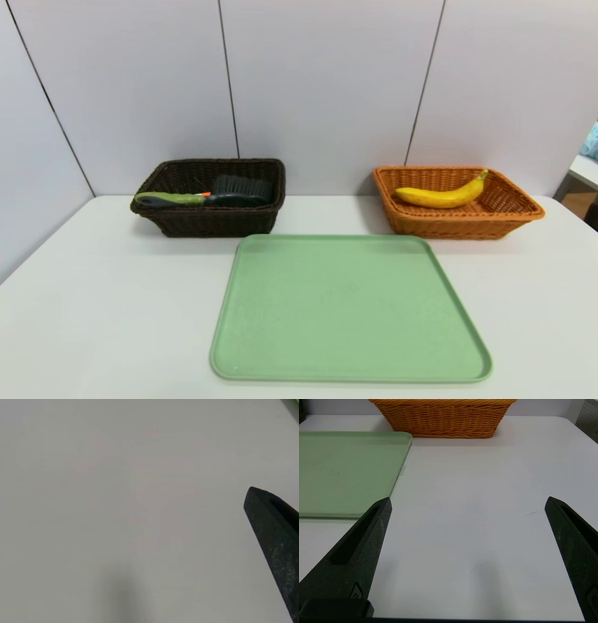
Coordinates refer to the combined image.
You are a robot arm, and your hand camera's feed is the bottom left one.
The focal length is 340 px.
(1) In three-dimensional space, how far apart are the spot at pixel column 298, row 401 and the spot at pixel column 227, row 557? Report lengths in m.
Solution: 0.220m
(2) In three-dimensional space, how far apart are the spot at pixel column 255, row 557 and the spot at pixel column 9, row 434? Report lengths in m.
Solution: 0.228m
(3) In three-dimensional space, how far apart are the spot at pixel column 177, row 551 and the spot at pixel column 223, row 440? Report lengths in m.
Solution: 0.135m
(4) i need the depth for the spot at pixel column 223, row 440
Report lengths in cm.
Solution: 31.1cm
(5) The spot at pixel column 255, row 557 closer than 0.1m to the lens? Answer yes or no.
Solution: no
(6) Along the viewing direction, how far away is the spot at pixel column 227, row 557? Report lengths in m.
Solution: 0.221m
